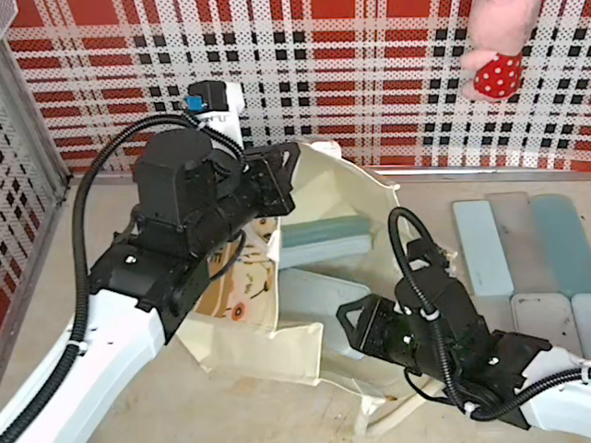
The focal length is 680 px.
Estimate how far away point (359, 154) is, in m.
1.288
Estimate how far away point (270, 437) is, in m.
0.921
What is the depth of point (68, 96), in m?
1.141
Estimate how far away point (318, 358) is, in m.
0.752
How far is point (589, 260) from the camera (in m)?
1.105
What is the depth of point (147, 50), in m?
1.076
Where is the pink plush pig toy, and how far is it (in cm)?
(501, 17), 93.3 cm
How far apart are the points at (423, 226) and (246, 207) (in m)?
0.195
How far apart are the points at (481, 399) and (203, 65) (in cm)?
74.5
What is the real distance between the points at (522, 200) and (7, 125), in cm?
87.9
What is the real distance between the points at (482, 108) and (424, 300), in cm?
67.1
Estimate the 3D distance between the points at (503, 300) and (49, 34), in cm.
81.7
